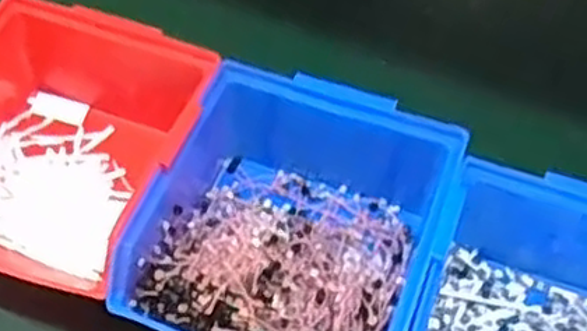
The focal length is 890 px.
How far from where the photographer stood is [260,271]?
1.291 ft

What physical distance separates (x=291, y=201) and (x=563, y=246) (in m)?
0.134

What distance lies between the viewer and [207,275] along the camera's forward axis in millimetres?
382

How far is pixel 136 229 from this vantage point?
14.65 inches

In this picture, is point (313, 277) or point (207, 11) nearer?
point (313, 277)

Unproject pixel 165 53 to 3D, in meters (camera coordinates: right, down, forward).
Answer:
(-0.068, -0.059, 0.476)

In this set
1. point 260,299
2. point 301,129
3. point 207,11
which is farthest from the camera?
point 207,11

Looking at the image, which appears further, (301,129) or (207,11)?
(207,11)

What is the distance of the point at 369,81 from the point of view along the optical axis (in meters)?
1.094

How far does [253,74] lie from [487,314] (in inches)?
6.20

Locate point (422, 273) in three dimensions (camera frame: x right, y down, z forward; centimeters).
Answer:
(5.2, 4.4, 36.8)

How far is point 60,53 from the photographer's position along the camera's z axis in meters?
0.467

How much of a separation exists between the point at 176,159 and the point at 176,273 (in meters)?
0.052

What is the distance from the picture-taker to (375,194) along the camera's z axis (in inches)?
18.18

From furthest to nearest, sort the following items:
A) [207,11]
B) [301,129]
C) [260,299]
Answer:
[207,11] > [301,129] > [260,299]

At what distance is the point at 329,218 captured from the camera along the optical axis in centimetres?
44.8

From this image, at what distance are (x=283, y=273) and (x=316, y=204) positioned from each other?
6.8 cm

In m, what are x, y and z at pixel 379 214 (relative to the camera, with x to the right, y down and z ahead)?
(0.042, 0.025, 0.455)

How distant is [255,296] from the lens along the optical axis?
15.08 inches

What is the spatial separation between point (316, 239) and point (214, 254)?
5.9cm

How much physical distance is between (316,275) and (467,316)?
0.248 feet

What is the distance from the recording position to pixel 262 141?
1.533 feet

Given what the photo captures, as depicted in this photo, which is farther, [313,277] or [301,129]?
[301,129]
